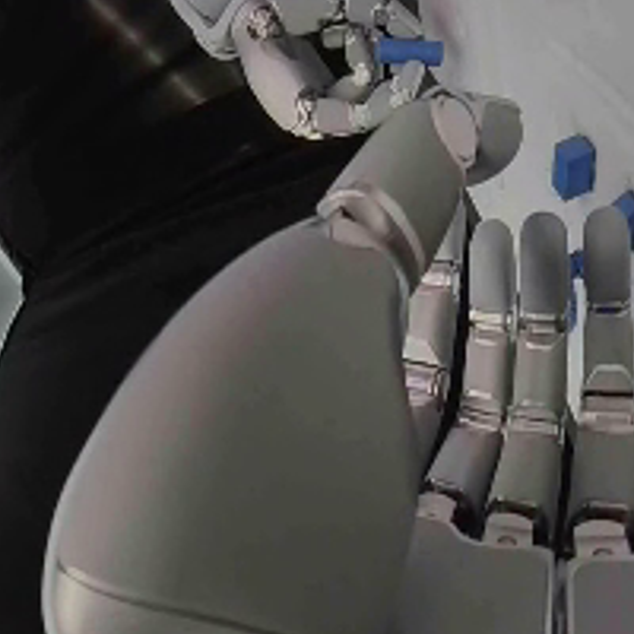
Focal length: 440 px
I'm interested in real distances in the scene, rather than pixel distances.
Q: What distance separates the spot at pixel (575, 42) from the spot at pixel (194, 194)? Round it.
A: 133 cm
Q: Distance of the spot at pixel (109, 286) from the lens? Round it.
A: 132 cm
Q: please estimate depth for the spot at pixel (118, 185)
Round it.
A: 134 cm
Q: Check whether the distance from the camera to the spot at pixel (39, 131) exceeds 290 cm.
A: no
